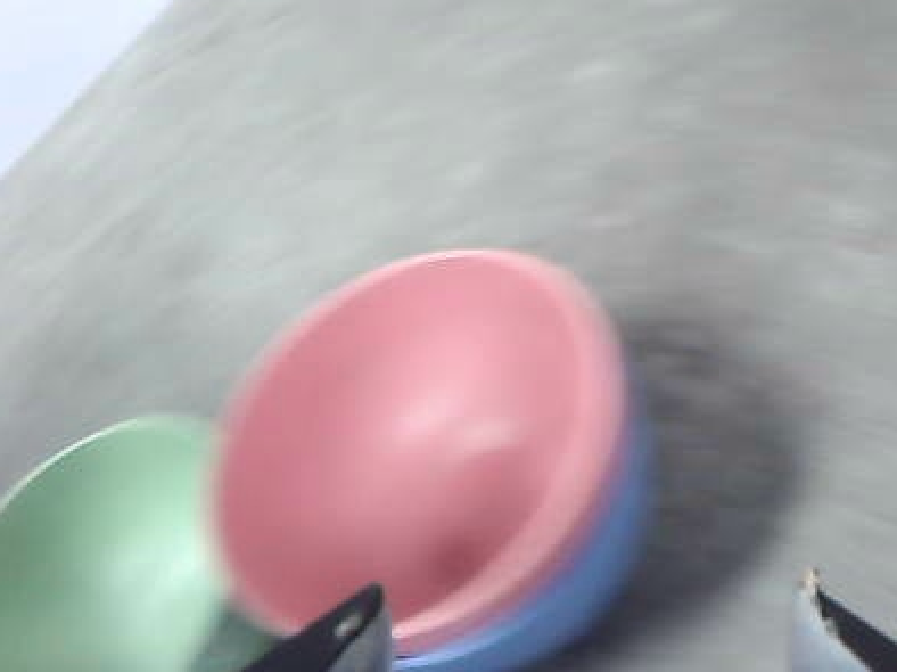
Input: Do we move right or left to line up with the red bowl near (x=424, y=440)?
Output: left
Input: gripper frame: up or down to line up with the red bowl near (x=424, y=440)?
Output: down
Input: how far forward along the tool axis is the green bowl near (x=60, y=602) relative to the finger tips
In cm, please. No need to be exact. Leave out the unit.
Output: 26
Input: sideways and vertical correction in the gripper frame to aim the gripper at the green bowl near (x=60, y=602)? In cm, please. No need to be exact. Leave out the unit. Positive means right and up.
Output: [-22, -16]
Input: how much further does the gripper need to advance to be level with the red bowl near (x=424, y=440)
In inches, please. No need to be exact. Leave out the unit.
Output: 10
